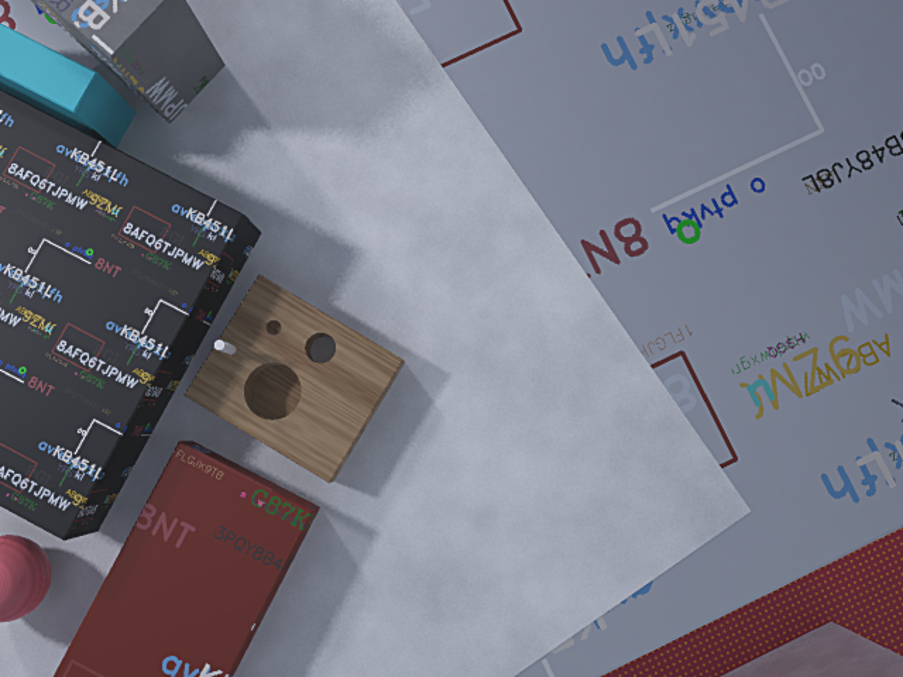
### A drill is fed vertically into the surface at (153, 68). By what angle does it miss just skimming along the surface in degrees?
0°

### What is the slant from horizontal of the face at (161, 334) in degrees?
0°

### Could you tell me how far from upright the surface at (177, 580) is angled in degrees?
90°

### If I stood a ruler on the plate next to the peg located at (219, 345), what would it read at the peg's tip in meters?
0.023 metres

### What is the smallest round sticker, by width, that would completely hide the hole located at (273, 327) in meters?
0.007 metres

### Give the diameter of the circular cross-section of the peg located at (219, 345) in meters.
0.005 metres

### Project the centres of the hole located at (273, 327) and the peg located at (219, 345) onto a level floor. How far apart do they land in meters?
0.023 metres

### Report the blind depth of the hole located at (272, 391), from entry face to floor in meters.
0.015 metres

